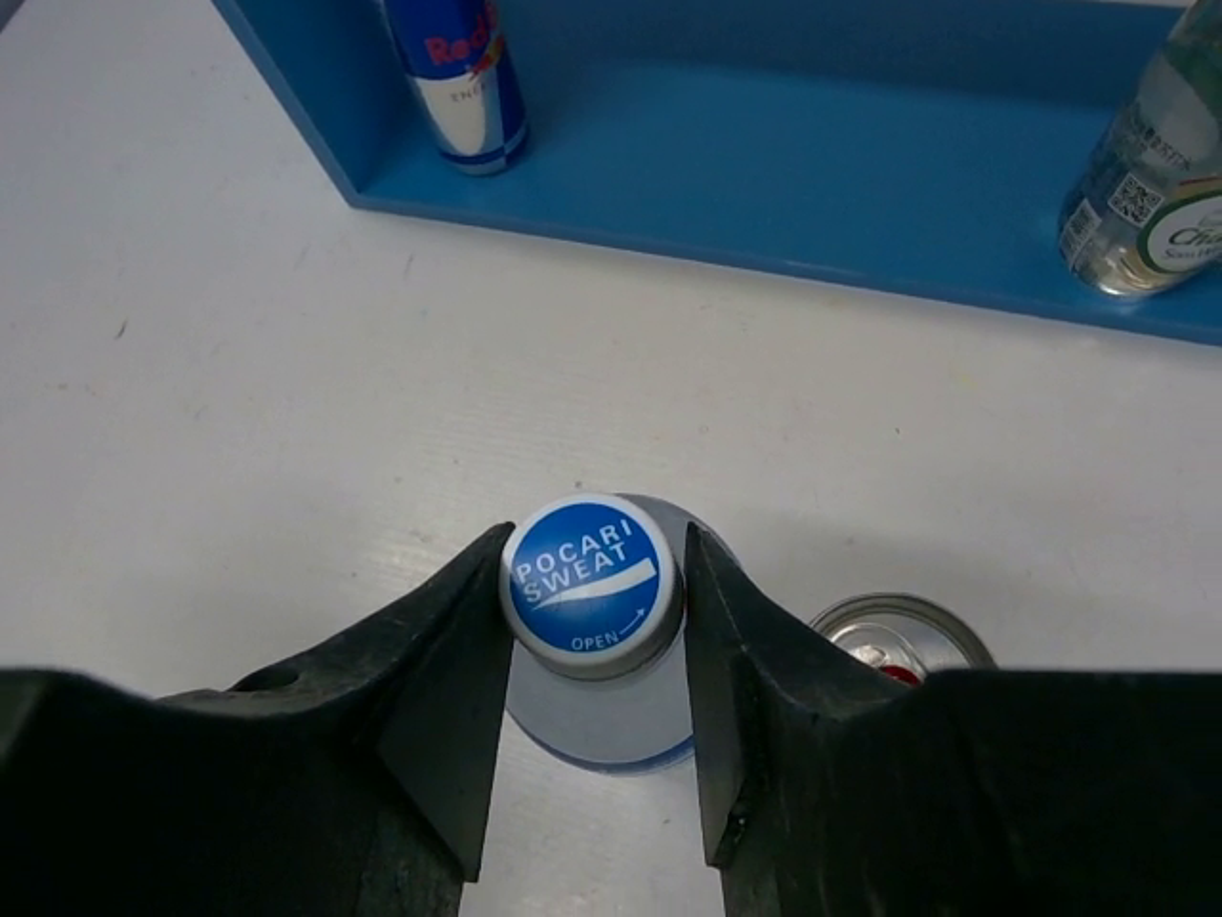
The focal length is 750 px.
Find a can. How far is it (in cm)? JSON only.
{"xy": [447, 39], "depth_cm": 32.6}
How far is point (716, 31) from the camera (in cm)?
42.9
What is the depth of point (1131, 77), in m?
0.38
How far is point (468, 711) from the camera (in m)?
0.10
